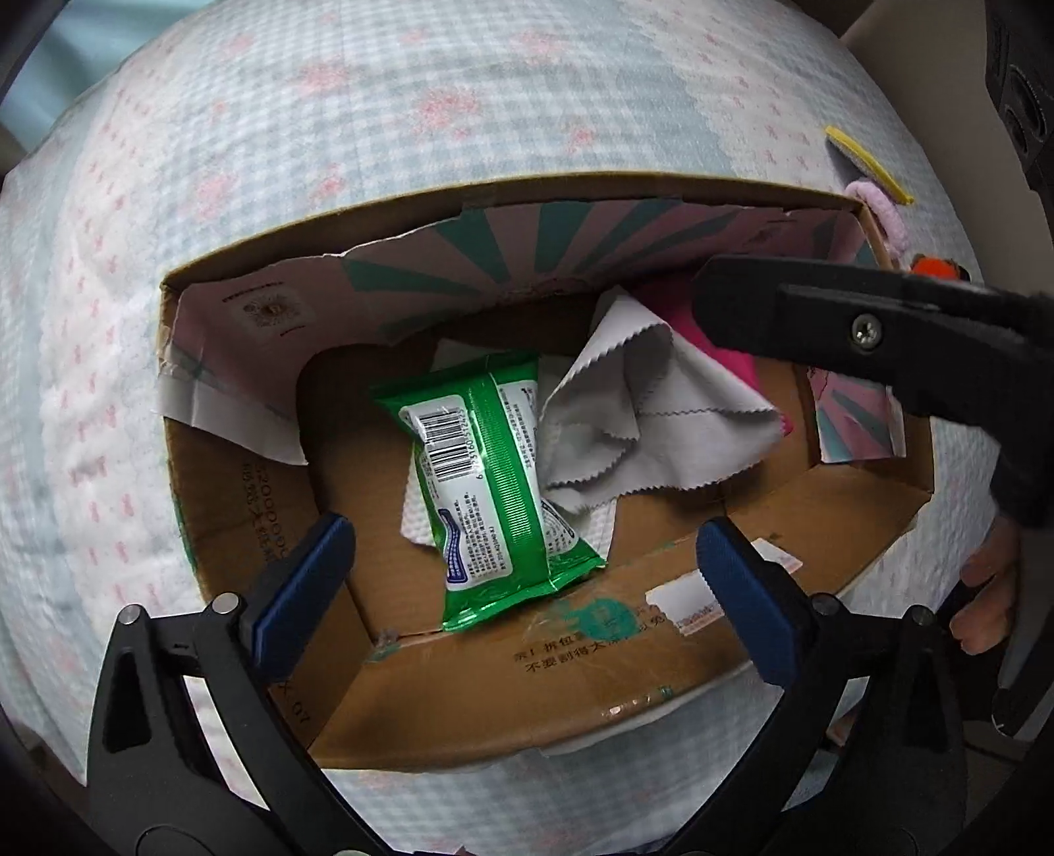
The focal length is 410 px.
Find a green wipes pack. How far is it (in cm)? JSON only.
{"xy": [506, 545], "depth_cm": 15.0}
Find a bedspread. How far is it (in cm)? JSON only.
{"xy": [257, 117], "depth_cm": 19.1}
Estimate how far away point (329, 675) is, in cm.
12.2
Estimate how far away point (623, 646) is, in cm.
13.0
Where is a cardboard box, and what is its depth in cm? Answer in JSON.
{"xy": [386, 691], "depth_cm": 12.7}
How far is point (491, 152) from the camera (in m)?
0.213
